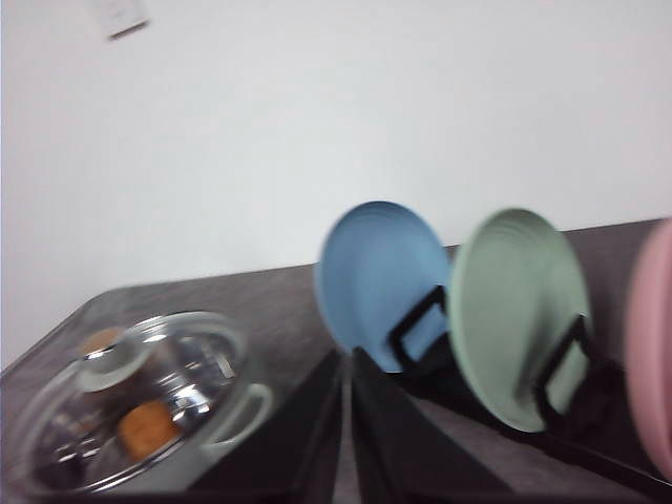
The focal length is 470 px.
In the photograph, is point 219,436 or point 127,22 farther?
point 127,22

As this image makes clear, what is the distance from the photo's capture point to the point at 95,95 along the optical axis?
86.2 centimetres

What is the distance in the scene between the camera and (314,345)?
66.9cm

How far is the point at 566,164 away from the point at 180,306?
0.71 m

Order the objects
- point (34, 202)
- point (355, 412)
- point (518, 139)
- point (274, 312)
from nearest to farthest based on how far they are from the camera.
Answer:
point (355, 412), point (518, 139), point (274, 312), point (34, 202)

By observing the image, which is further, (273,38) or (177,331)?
(273,38)

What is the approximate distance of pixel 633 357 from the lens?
0.966ft

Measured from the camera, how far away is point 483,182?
741mm

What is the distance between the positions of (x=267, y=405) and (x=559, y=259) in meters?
0.32

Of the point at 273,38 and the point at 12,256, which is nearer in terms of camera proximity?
the point at 273,38

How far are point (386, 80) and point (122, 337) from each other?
1.664 feet

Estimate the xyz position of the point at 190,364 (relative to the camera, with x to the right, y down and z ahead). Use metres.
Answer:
(-0.178, 0.132, 0.549)

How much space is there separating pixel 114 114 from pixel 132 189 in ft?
0.47

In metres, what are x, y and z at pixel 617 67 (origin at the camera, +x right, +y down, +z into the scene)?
(0.354, -0.238, 0.620)

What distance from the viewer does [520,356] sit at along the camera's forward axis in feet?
1.50

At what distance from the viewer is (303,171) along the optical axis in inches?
32.29

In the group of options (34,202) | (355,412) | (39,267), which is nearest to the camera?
(355,412)

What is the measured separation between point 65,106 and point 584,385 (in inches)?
37.52

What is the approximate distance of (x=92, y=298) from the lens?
107.1cm

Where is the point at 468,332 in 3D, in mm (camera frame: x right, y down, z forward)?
(105, 70, 405)

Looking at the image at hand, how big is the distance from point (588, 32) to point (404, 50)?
23.8cm

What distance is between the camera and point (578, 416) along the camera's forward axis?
1.388ft

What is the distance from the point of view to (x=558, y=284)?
19.23 inches
